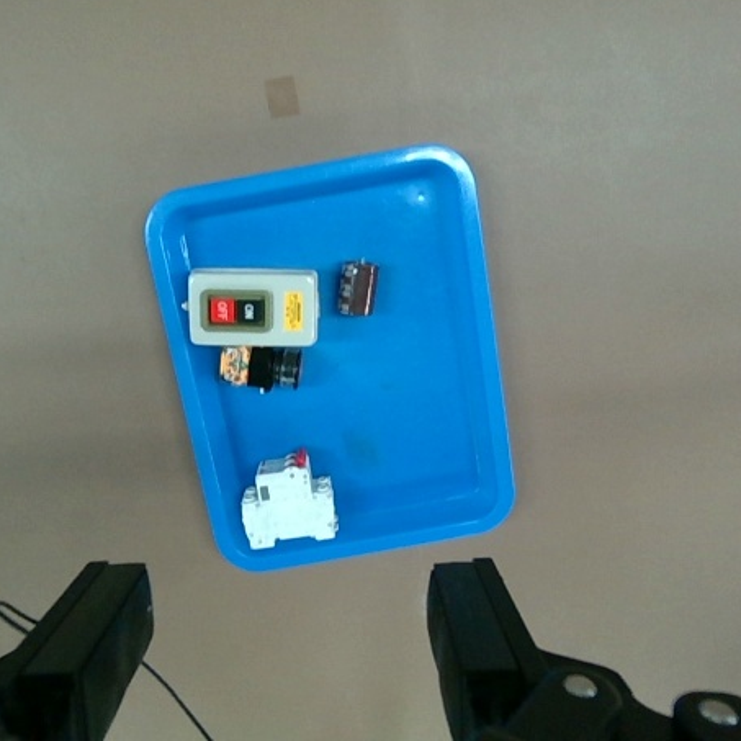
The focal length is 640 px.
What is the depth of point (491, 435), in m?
0.538
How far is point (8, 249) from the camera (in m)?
0.524
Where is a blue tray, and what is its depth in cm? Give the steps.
Pixel: (396, 414)
Edges: (302, 166), (371, 551)
Span in the image = sqrt((371 - 302)^2 + (551 - 166)^2) = 391 px
True span: about 33.0 cm
Distance from the camera = focal length * true span / span in the image = 640 * 33.0 / 391 = 54.0 cm
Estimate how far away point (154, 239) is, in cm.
49.8
